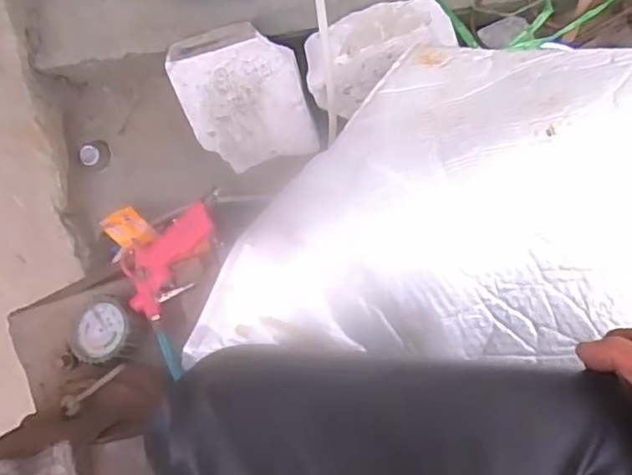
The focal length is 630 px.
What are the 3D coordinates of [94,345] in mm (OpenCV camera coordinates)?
(-225, 110, 637)

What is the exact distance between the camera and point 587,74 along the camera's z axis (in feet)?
2.065

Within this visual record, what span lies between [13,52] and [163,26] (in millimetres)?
254

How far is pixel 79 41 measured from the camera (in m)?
1.086

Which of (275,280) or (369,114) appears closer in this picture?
(275,280)

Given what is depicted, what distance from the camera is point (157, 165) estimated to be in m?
1.251

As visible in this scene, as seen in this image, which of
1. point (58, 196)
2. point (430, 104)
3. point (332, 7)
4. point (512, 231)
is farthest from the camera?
point (58, 196)

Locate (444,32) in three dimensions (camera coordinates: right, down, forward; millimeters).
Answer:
(204, -326, 995)

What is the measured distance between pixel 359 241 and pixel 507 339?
16.8cm

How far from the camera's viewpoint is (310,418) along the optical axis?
1.070 feet

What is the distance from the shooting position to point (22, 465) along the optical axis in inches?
19.87

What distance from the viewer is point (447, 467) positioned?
28.8 cm

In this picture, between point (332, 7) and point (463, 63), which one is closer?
point (463, 63)

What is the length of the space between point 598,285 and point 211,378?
1.267ft

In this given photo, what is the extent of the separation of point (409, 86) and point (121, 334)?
0.416 meters

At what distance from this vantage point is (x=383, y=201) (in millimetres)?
615

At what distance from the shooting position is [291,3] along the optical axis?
41.58 inches

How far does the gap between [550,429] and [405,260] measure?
0.305 metres

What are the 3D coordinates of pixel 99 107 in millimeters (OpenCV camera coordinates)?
(-415, -249, 1201)

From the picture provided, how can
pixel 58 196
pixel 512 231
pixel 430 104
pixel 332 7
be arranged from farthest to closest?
1. pixel 58 196
2. pixel 332 7
3. pixel 430 104
4. pixel 512 231

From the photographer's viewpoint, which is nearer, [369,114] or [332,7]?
[369,114]

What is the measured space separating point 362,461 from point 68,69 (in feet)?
3.531

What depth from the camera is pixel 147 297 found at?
0.641 m
